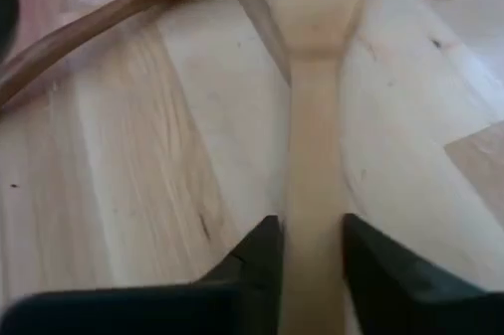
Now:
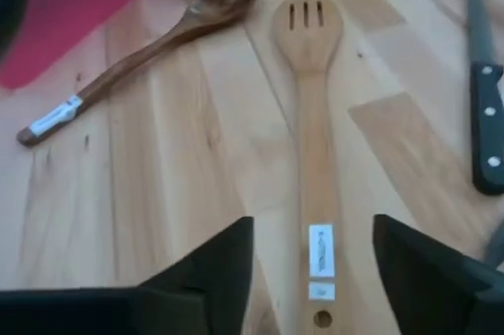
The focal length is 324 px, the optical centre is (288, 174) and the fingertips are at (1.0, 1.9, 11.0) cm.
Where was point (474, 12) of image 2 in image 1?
out of view
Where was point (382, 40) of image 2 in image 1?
[461, 15]
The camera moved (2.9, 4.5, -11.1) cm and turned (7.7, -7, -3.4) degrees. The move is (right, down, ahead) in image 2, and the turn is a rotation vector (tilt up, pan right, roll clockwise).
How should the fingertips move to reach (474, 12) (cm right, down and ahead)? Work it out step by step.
Same point in image 1: out of view, so can't triangulate
Depth ≈ 27.1 cm
Right of the camera ≈ 15.8 cm
Down from the camera ≈ -13.8 cm
Offset = (right, down, depth) − fingertips = (15.8, -13.8, 27.1) − (1.0, 1.9, 11.0) = (14.8, -15.7, 16.1) cm
Between the fingers? no
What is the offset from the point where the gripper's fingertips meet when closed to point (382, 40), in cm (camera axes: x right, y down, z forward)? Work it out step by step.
Same point in image 1: (461, 15)
Lens distortion: small
Without the rotation = (461, 15) rotated by (-7.7, 7, 3.4) degrees = (513, 68)
Shift in x = 513 − 382 = 131 px
Pixels from centre = 513 − 288 = 225 px
Depth = (focal length × move right − pixels from centre × move ahead) / shift = (324 × 2.9 − 225 × (-11.1)) / 131 = (939.6 − (-2497.5)) / 131 = 3437.1 / 131 = 26.2 cm
Right of the camera ≈ 7.7 cm
Down from the camera ≈ -11.1 cm
Offset = (right, down, depth) − fingertips = (7.7, -11.1, 26.2) − (1.0, 1.9, 11.0) = (6.7, -13.0, 15.2) cm
Between the fingers? no
